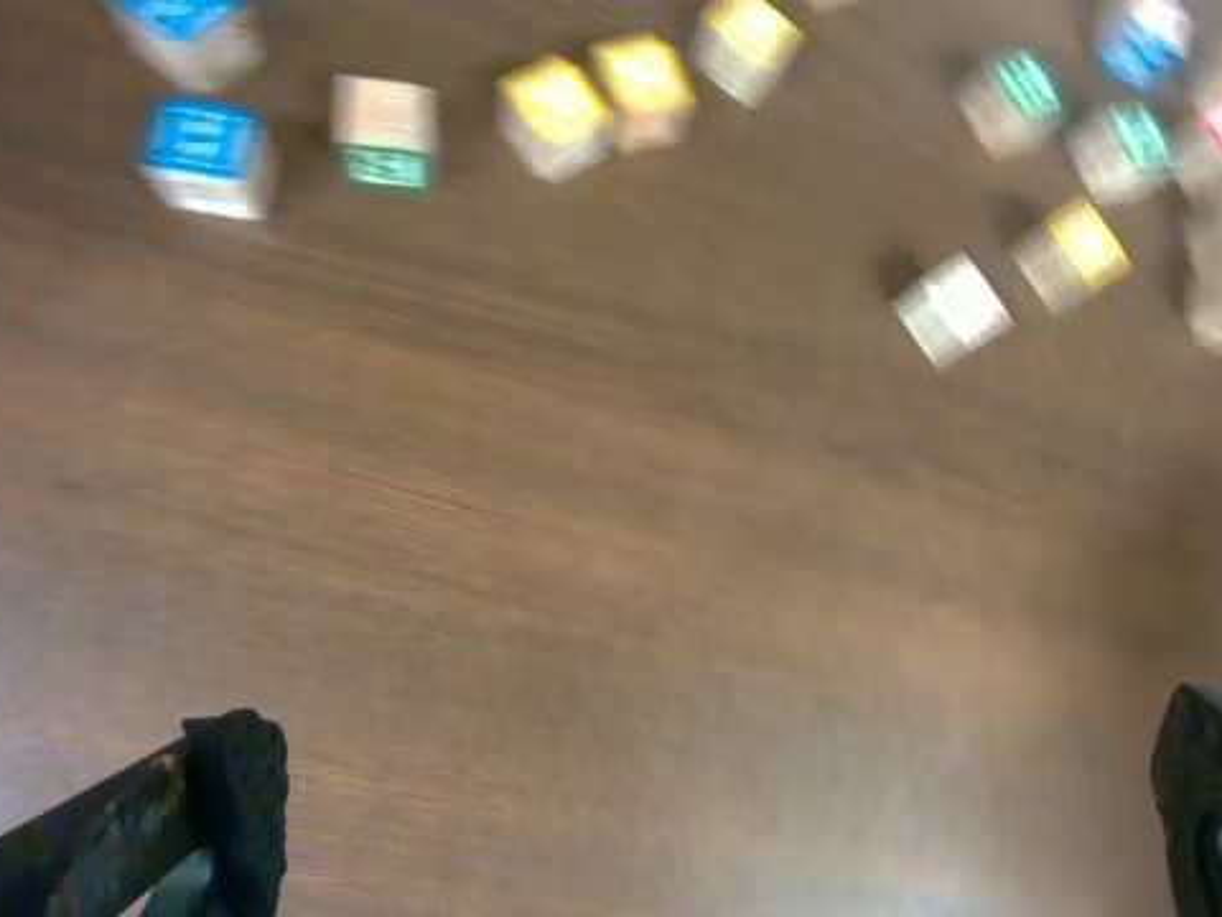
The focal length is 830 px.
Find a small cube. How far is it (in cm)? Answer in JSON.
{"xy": [556, 118], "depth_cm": 34.1}
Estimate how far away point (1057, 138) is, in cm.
44.8
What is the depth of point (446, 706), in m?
0.307
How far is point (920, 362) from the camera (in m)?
0.392
